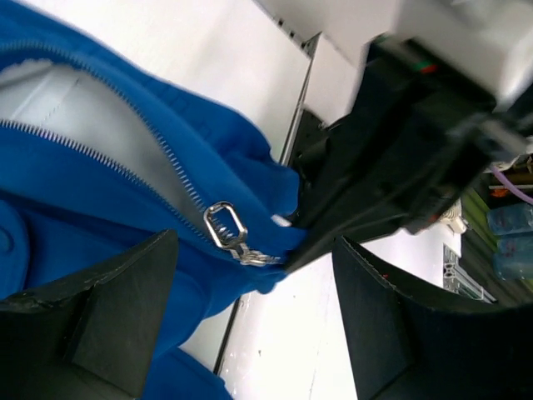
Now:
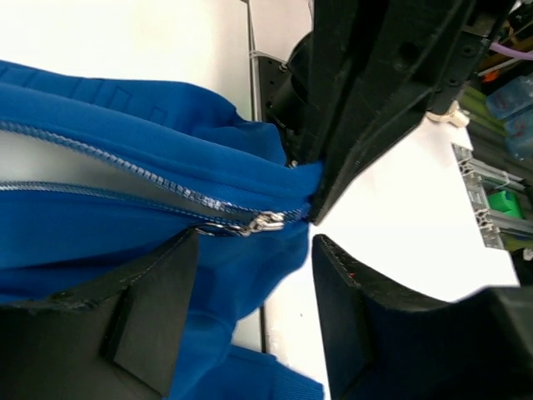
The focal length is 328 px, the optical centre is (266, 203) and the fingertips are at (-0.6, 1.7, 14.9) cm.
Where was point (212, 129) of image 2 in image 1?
[244, 158]
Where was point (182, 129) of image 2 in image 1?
[220, 149]
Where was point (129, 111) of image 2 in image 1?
[184, 116]
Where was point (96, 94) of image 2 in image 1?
[162, 93]
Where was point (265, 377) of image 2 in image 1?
[208, 397]
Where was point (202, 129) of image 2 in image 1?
[236, 155]
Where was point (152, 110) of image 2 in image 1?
[201, 124]
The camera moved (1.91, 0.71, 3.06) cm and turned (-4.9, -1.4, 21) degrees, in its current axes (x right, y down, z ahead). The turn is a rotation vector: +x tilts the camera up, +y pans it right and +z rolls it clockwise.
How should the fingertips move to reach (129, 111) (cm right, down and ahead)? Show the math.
Same point in image 1: (184, 116)
Lens distortion: small
Corrected for the turn = (184, 116) rotated by (4.9, 1.4, -21) degrees = (159, 121)
Disparity in x = 159 - 129 = 30 px
Pixels from centre = 159 - 266 = -107 px
Depth = (focal length · move right - pixels from centre · move ahead) / disparity = (328 · 1.91 - (-107) · 3.06) / 30 = (626.48 - (-327.42)) / 30 = 953.9 / 30 = 31.8 cm
Right of the camera = (x - centre x) · depth / focal length = (129 - 266) · 31.8 / 328 = -13.3 cm
Down from the camera = (y - centre y) · depth / focal length = (111 - 203) · 31.8 / 328 = -8.9 cm
Offset = (right, down, depth) - fingertips = (-13.3, -8.9, 31.8) - (-0.6, 1.7, 14.9) = (-12.7, -10.6, 16.9) cm
If I closed now, would that point be between the fingertips? no
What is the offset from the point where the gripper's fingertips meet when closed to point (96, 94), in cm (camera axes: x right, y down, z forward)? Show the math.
Same point in image 1: (162, 93)
Lens distortion: small
Corrected for the turn = (162, 93) rotated by (4.9, 1.4, -21) degrees = (130, 107)
Disparity in x = 130 - 96 = 34 px
Pixels from centre = 130 - 266 = -136 px
Depth = (focal length · move right - pixels from centre · move ahead) / disparity = (328 · 1.91 - (-136) · 3.06) / 34 = (626.48 - (-416.16)) / 34 = 1042.64 / 34 = 30.7 cm
Right of the camera ≈ -16.2 cm
Down from the camera ≈ -10.2 cm
Offset = (right, down, depth) - fingertips = (-16.2, -10.2, 30.7) - (-0.6, 1.7, 14.9) = (-15.6, -11.9, 15.8) cm
If I closed now, would that point be between the fingertips? no
